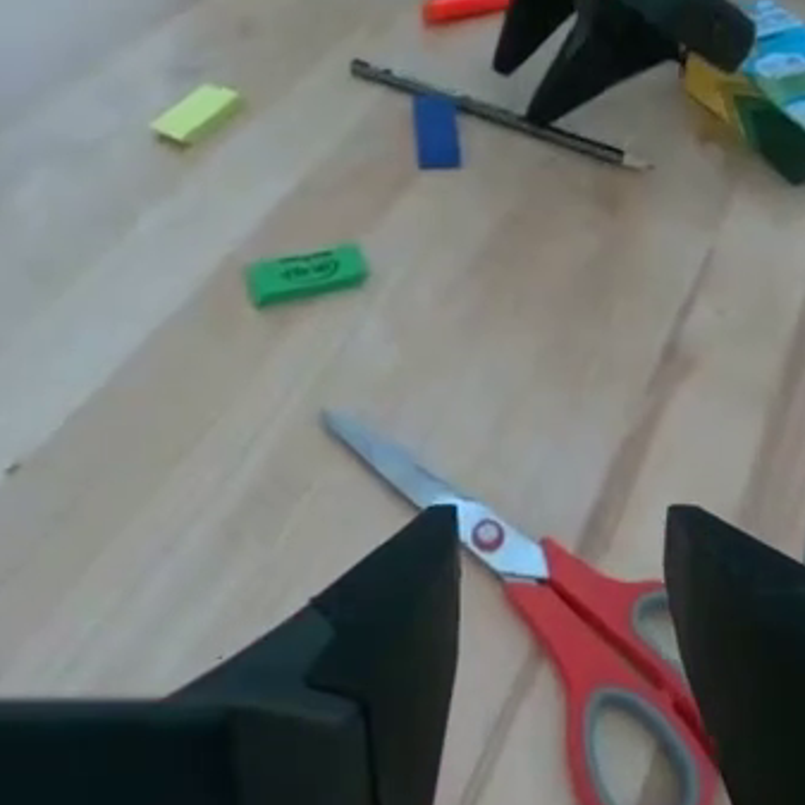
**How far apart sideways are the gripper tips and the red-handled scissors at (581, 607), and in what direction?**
right by 0.017 meters

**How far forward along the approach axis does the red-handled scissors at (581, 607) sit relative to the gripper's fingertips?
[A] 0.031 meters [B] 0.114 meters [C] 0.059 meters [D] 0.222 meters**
[B]

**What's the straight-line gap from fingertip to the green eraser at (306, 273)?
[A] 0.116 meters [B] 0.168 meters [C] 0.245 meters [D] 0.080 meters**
[C]

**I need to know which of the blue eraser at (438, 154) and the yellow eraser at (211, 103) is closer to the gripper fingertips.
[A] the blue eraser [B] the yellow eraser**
[A]

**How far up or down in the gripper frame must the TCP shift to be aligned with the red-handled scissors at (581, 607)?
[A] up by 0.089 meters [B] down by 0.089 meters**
[B]

